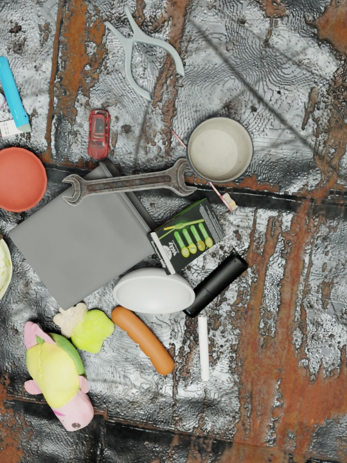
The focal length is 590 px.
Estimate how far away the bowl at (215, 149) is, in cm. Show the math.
Edges: (186, 149), (253, 149)
Physical size across the line of sight ≈ 11.8 cm
Apparent size = 253 − 186 = 67 px
Distance = focal length × physical size ÷ apparent size = 590 × 11.8 ÷ 67 = 103.9 cm
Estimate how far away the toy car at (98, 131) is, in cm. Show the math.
Edges: (99, 109), (98, 159)
Physical size across the line of sight ≈ 9.3 cm
Apparent size = √((99 − 98)² + (159 − 109)²) = 50 px
Distance = focal length × physical size ÷ apparent size = 590 × 9.3 ÷ 50 = 109.7 cm
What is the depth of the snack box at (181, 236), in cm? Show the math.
Edges: (158, 257), (216, 215)
Physical size across the line of sight ≈ 12.7 cm
Apparent size = √((216 − 158)² + (257 − 215)²) = 72 px
Distance = focal length × physical size ÷ apparent size = 590 × 12.7 ÷ 72 = 104.1 cm
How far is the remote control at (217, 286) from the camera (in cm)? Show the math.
Edges: (184, 312), (242, 258)
Physical size across the line of sight ≈ 14.9 cm
Apparent size = √((242 − 184)² + (312 − 258)²) = 79 px
Distance = focal length × physical size ÷ apparent size = 590 × 14.9 ÷ 79 = 111.3 cm
